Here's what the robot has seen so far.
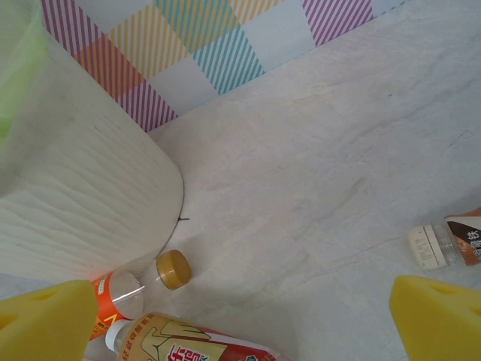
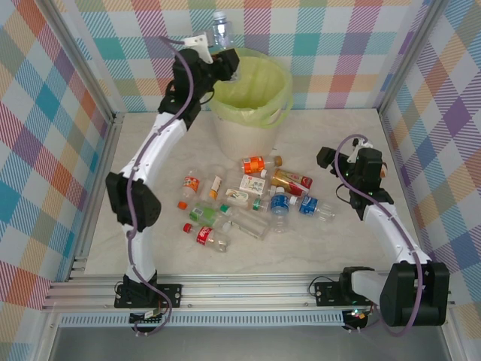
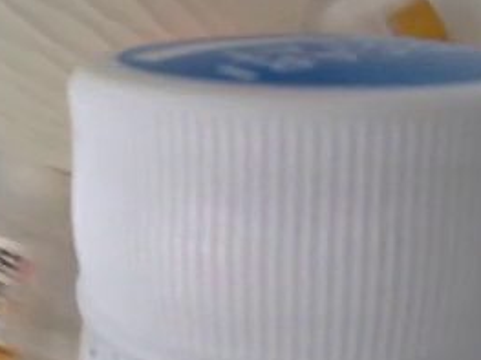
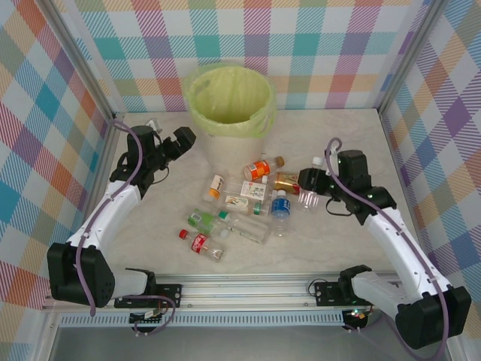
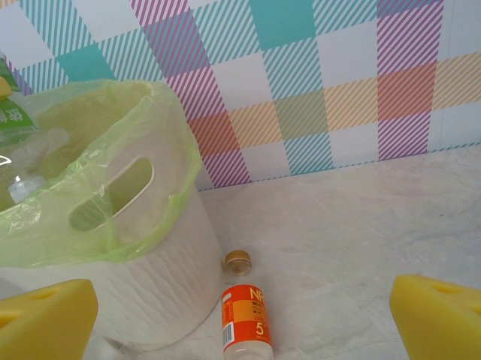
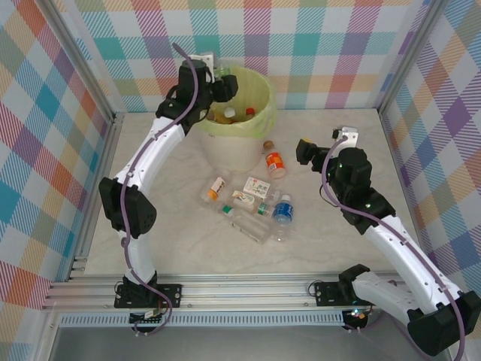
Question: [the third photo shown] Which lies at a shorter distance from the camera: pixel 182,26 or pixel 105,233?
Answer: pixel 105,233

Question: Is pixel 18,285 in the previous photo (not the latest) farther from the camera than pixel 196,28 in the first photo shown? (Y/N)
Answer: N

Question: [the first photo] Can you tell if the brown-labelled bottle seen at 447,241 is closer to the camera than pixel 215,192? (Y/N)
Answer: Y

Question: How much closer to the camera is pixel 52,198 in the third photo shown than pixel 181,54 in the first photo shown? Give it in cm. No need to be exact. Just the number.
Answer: 6

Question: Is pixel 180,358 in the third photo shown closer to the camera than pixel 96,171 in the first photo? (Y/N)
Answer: Y

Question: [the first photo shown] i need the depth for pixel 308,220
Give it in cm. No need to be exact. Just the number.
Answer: 30

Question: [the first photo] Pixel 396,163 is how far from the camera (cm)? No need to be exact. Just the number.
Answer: 29

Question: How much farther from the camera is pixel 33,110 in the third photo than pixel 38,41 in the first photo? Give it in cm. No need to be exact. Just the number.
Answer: 11

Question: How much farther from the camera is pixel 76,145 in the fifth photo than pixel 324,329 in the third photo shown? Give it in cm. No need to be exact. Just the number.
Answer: 39

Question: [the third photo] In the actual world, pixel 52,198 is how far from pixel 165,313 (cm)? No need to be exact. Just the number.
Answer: 34

